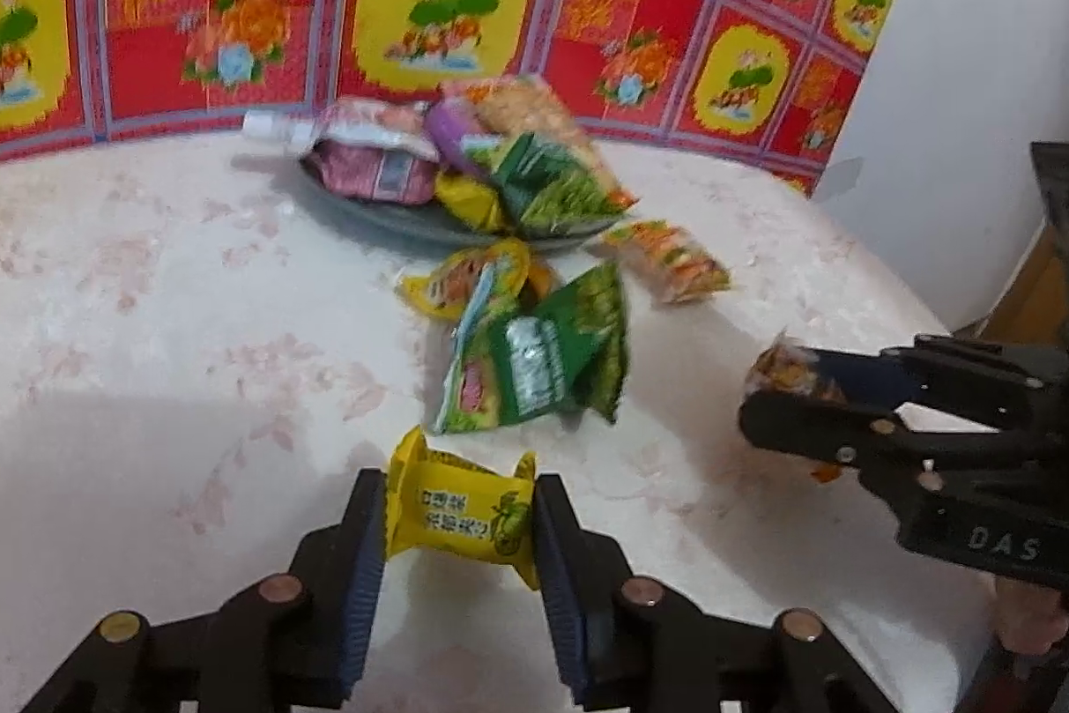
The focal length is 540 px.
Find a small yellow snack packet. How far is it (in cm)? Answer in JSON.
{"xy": [440, 293], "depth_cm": 20.3}
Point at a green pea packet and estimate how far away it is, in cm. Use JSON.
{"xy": [562, 352], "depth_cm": 15.6}
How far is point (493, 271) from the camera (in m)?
0.181
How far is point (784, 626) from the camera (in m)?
0.062
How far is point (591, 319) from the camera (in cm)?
15.8
